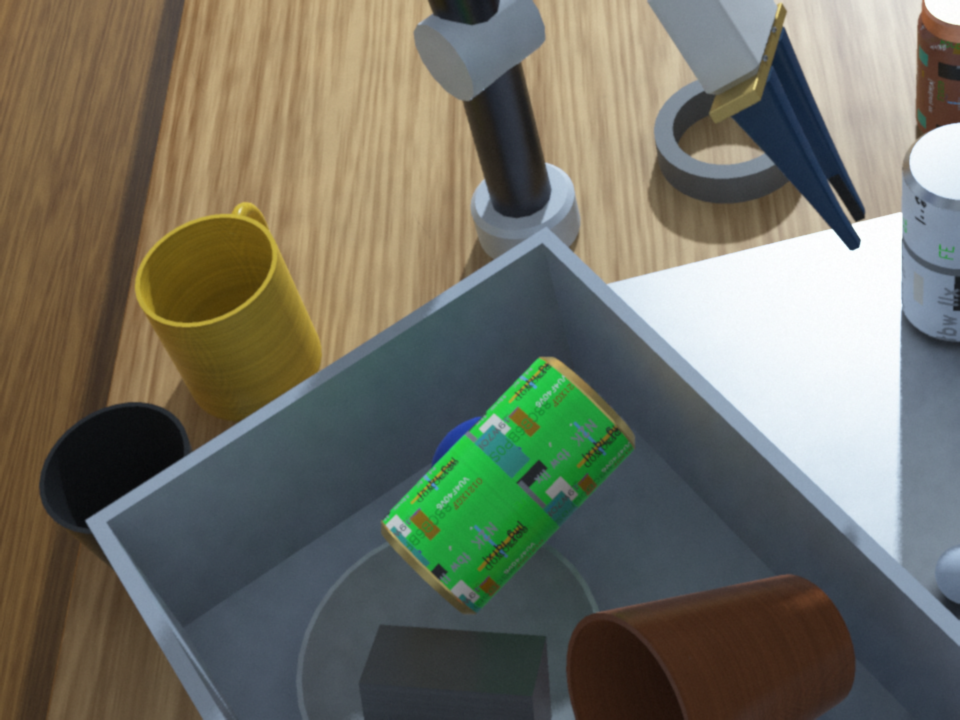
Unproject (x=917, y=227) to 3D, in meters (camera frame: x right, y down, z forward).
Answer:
(0.243, -0.073, 0.868)

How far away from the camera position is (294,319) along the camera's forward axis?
3.207 feet

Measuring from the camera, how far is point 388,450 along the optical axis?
918 millimetres

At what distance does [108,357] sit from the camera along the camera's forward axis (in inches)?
52.91

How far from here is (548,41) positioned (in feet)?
3.843

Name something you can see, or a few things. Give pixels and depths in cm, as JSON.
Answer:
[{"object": "block", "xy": [455, 675], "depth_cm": 75.3}, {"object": "can", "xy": [508, 485], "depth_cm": 74.8}]

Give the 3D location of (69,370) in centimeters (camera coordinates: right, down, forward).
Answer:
(-33.1, 0.8, 126.3)

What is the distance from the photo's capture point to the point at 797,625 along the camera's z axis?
0.680 meters

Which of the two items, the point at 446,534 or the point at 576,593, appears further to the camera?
the point at 576,593

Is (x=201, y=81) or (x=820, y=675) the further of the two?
(x=201, y=81)

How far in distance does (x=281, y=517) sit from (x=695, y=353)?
272 millimetres

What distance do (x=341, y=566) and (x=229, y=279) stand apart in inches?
8.79

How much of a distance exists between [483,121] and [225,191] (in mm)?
267

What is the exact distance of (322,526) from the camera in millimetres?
927

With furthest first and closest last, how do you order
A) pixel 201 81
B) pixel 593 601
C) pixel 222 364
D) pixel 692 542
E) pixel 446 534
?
pixel 201 81 → pixel 222 364 → pixel 692 542 → pixel 593 601 → pixel 446 534

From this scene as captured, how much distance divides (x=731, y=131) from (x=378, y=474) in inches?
14.04

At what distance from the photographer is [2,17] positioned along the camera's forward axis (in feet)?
3.994

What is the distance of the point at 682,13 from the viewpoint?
0.665m
